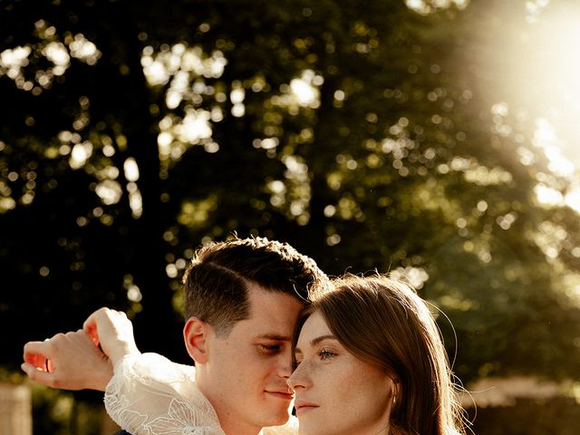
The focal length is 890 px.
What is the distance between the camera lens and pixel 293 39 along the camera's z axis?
1305 cm

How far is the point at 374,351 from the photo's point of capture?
318 centimetres

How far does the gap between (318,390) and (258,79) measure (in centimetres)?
1136

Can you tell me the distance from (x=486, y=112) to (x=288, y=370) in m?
10.2

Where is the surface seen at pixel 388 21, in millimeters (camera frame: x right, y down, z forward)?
(1473, -2939, 13352)

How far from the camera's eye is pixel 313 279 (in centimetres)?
369

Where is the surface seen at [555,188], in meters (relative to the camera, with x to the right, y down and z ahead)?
(3.99, -0.43, 13.36)

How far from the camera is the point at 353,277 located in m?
3.61

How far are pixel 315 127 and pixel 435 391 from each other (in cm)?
1053

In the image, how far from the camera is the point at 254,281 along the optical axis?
363 centimetres

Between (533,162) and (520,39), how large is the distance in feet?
6.42

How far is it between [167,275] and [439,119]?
4768 millimetres

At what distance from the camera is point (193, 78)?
14.8 meters

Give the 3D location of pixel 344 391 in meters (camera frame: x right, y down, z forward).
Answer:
(0.19, 0.62, 3.17)

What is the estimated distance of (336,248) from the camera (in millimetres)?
13250

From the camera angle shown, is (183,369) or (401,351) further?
(183,369)

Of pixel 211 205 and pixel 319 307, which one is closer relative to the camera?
pixel 319 307

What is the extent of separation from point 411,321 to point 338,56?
10.6 meters

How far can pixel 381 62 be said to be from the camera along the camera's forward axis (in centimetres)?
1316

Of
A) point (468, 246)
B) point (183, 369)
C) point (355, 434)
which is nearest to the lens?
point (355, 434)

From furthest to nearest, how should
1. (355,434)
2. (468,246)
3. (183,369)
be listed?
(468,246), (183,369), (355,434)

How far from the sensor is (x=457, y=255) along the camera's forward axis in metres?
13.0

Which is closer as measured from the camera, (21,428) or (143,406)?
(143,406)
